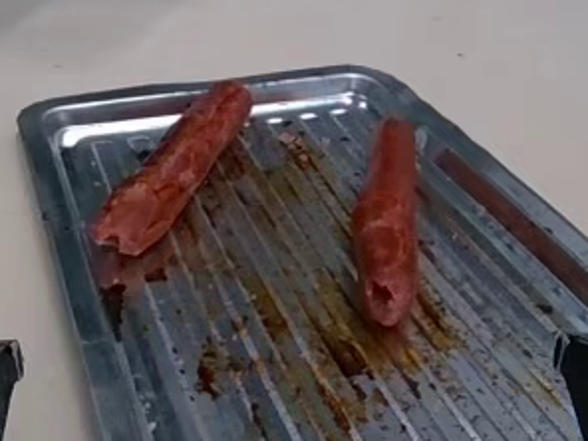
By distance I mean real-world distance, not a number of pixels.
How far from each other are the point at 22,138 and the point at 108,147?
27 millimetres

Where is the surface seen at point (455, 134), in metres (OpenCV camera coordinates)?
(0.052, -0.028, 0.260)

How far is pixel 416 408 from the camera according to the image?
0.178 meters

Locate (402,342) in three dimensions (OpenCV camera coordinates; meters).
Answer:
(0.027, 0.031, 0.195)

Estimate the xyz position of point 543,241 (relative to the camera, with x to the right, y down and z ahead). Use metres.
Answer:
(0.070, 0.006, 0.225)

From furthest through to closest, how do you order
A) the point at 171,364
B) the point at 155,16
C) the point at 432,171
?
the point at 155,16 → the point at 432,171 → the point at 171,364

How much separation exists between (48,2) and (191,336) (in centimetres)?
22.1

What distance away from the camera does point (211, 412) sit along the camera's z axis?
17.0 centimetres

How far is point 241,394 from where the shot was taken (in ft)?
0.578

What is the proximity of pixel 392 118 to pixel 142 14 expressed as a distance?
0.442ft

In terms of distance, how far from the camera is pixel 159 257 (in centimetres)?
21.2

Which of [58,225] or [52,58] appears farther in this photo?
[52,58]

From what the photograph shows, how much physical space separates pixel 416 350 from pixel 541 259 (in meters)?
0.053

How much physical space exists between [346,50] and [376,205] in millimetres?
129

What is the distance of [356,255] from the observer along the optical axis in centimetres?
21.0

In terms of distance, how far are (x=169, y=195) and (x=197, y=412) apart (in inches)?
2.79

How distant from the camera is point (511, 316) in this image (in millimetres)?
205

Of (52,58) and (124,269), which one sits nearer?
(124,269)

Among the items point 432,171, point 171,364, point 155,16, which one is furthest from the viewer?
point 155,16

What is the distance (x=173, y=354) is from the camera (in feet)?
0.602

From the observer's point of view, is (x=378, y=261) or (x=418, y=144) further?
(x=418, y=144)

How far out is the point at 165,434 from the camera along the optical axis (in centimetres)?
16.3

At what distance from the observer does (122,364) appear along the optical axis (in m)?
0.177
